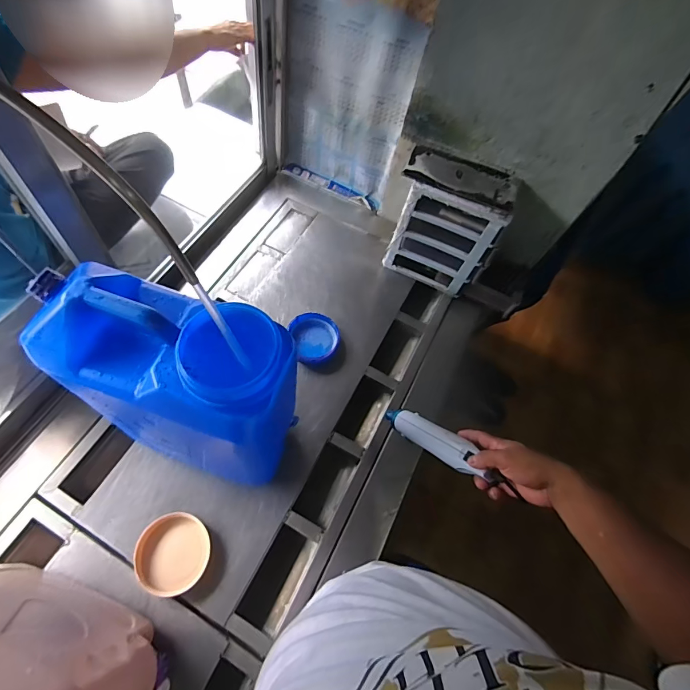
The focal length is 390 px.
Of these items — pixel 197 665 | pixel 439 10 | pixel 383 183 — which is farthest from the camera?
pixel 383 183

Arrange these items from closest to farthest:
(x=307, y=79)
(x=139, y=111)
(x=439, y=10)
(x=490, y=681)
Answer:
(x=490, y=681) → (x=439, y=10) → (x=307, y=79) → (x=139, y=111)

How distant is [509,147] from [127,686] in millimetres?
1102

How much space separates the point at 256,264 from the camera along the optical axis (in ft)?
3.396

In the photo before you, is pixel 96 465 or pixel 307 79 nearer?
pixel 96 465

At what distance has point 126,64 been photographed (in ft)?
2.110

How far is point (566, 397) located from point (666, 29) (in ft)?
4.380

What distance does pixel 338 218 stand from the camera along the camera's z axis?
1.146m

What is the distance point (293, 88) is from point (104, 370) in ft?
2.991

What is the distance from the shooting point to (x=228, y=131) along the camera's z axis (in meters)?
1.436

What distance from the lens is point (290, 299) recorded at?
3.272 feet

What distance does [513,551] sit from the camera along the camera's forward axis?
4.576 ft

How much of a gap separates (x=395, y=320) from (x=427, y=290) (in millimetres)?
149

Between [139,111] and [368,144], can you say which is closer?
[368,144]

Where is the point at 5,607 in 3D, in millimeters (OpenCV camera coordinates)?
(-377, 289, 414)

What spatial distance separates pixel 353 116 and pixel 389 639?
1065mm

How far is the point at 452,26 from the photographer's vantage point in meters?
0.752

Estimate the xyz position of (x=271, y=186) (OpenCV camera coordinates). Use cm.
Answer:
(-23.7, -50.6, 122.7)

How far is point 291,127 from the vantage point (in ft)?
3.653

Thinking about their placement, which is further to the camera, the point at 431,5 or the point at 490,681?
the point at 431,5

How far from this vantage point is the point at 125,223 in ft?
3.048

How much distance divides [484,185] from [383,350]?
1.424ft

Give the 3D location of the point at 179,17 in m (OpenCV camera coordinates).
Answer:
(-0.496, -0.977, 1.115)
